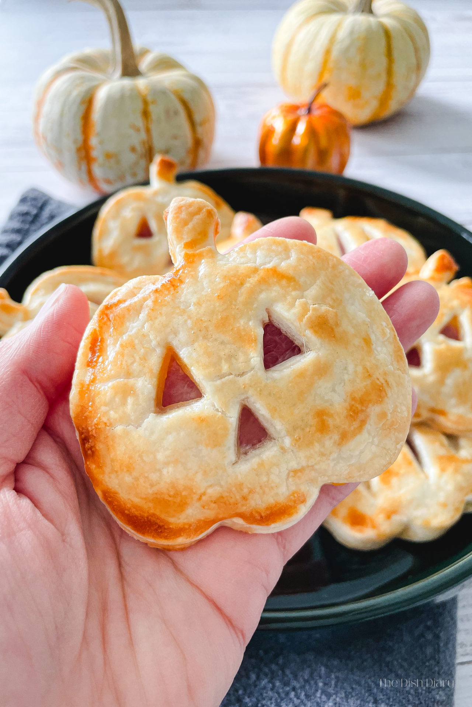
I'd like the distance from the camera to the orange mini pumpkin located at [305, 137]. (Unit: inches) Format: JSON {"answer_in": 15.3}
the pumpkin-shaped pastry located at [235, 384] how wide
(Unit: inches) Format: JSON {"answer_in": 3.4}
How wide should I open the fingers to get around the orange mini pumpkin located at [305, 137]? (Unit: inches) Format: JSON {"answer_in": 1.6}
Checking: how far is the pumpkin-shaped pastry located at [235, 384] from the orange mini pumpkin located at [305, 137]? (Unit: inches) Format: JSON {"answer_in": 7.7}
